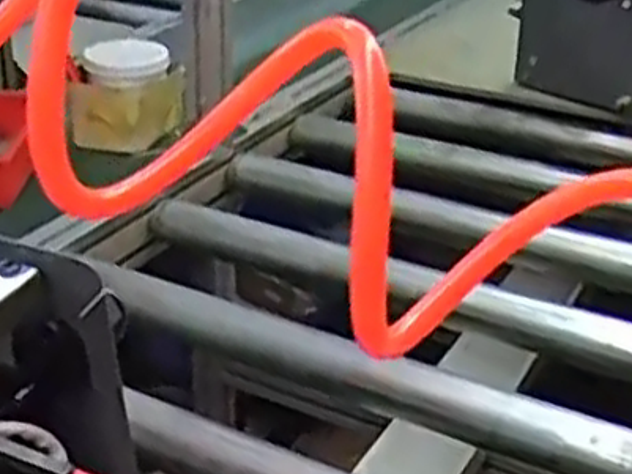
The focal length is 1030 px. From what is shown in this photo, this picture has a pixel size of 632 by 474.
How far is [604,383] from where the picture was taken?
3.037ft

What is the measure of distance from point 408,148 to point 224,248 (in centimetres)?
31.5

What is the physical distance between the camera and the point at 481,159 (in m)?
1.230

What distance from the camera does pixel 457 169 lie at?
4.054ft

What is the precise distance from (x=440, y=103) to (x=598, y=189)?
110.7 centimetres

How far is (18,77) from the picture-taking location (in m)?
1.316

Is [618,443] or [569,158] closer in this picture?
[618,443]

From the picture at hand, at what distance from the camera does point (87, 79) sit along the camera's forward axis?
3.771 feet

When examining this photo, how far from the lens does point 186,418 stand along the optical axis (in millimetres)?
767

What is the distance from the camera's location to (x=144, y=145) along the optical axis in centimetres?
117.6

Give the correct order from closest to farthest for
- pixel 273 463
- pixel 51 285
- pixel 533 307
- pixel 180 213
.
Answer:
pixel 51 285
pixel 273 463
pixel 533 307
pixel 180 213

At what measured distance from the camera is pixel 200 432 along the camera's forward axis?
75.9cm

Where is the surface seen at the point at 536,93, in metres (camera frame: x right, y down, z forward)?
(0.289, -0.188, 1.363)

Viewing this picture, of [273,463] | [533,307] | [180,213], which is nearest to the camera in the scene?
[273,463]

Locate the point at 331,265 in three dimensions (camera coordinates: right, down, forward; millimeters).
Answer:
(15, 28, 1026)

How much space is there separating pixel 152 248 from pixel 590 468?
0.534 m

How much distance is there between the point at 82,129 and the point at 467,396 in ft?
1.887

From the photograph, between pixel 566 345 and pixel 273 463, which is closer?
pixel 273 463

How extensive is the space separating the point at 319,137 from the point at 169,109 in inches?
8.58

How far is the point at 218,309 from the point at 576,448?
0.323 m

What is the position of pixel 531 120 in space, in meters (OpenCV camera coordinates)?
(0.276, -0.150, 1.336)

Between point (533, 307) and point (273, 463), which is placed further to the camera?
point (533, 307)

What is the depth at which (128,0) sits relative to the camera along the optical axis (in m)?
1.808
